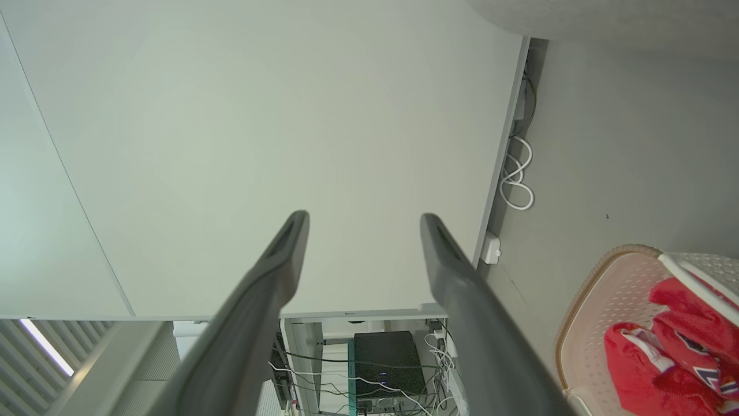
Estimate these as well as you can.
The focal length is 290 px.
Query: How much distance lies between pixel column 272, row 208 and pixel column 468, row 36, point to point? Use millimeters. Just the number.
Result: 651
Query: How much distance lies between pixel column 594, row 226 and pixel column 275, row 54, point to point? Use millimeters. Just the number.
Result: 758
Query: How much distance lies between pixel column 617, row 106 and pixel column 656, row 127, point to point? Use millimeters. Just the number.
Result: 87
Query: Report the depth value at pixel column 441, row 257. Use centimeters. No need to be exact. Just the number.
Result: 8
